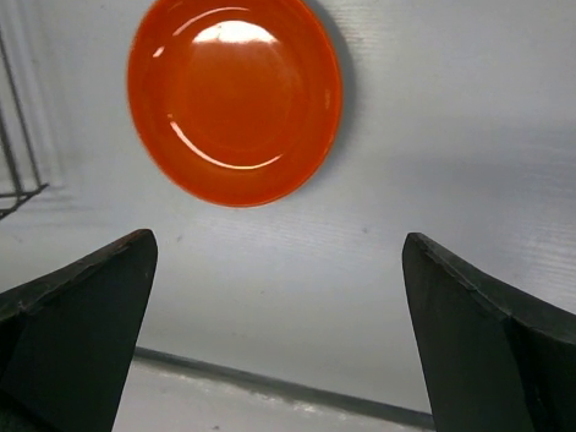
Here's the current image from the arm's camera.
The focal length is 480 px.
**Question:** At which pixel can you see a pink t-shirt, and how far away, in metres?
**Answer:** Not visible.

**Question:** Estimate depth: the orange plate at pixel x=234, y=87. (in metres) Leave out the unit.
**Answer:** 0.319

